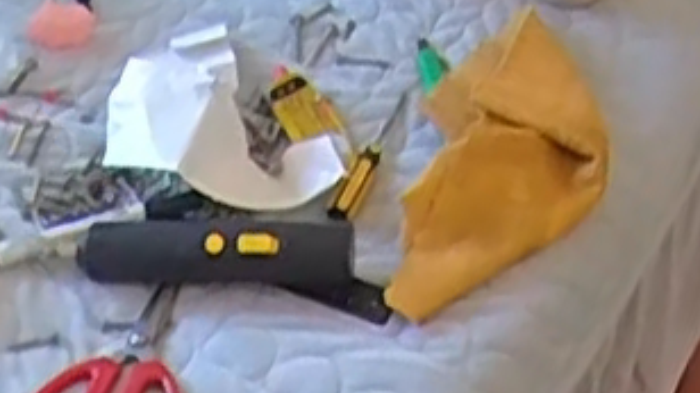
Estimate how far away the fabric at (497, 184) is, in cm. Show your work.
Opposite edges: (385, 299), (604, 114)
True span: about 18.5 cm
Span in pixels = sqrt((604 - 385)^2 + (299 - 114)^2) = 287 px
Focal length: about 1270 px
Distance = focal length * true span / span in pixels = 1270 * 18.5 / 287 = 81.9 cm
